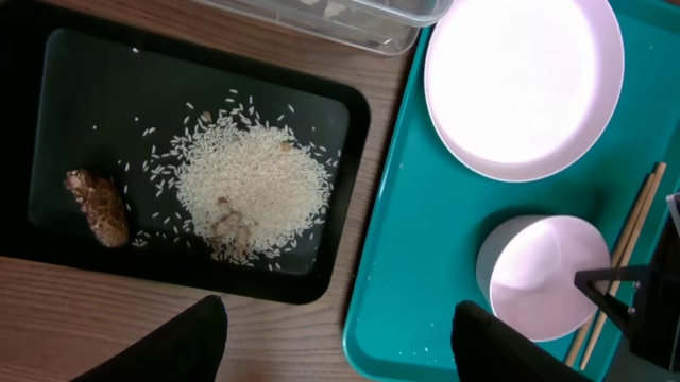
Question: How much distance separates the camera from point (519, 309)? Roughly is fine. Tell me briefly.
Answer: Close to 0.35 m.

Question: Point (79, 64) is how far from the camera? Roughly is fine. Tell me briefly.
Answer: It's about 0.27 m away.

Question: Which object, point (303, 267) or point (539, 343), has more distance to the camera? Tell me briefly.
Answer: Point (539, 343), I'd say.

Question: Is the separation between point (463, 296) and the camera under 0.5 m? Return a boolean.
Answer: True

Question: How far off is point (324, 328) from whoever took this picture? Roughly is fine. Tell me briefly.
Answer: Approximately 0.34 m.

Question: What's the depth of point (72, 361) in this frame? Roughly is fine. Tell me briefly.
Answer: Maybe 0.32 m.

